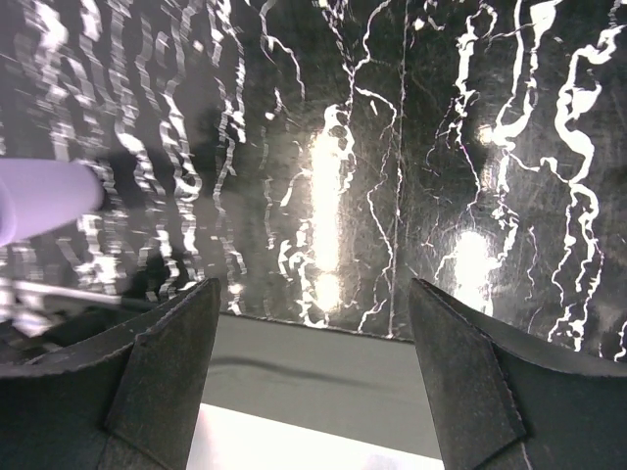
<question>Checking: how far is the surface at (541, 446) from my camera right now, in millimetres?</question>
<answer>About 66 millimetres.</answer>
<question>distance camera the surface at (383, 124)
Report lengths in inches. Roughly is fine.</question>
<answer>About 12 inches.</answer>
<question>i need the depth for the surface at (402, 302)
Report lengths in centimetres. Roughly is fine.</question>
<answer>About 34 centimetres.</answer>
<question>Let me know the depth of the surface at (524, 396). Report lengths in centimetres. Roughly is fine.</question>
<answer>About 7 centimetres.</answer>
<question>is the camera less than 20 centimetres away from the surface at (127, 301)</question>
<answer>No.</answer>
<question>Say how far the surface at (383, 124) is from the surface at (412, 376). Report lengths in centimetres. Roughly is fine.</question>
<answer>About 22 centimetres.</answer>
